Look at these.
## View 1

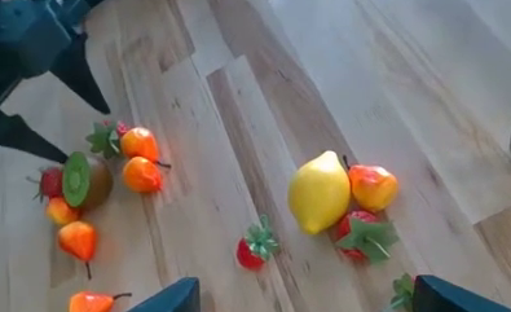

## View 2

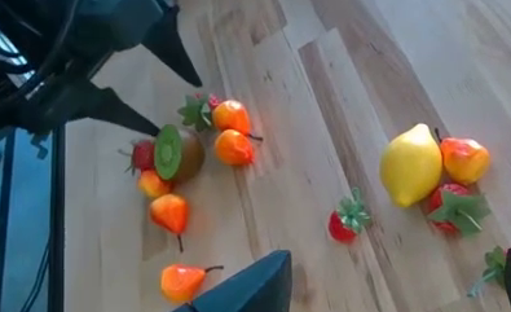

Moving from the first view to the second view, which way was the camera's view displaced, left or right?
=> left
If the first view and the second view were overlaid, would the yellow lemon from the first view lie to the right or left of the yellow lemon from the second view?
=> left
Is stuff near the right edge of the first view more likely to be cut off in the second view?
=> yes
